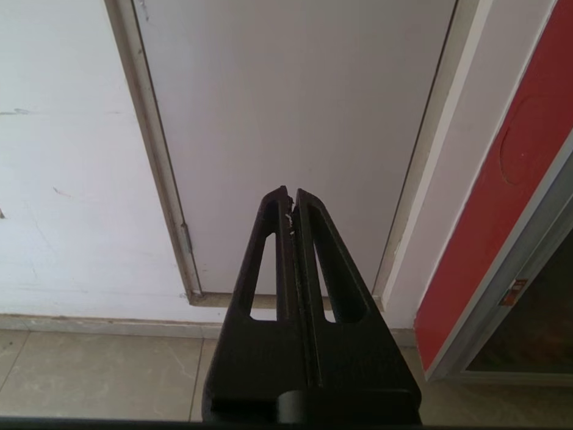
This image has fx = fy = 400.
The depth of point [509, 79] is 690 millimetres.
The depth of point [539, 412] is 1115 millimetres.
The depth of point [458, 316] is 897 millimetres.
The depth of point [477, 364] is 1031 millimetres.
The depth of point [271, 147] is 820 millimetres.
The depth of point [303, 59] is 695 millimetres.
